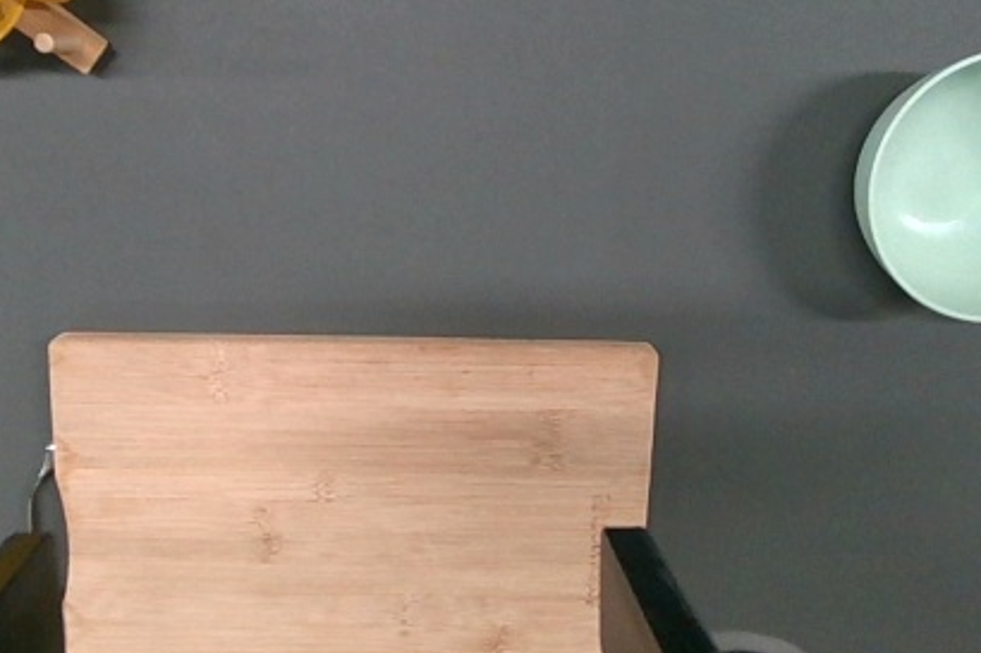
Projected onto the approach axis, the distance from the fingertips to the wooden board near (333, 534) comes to 34.5 cm.
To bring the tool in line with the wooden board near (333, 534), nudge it left.
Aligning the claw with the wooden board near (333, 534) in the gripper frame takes 2.3 cm left and 13.4 cm down.
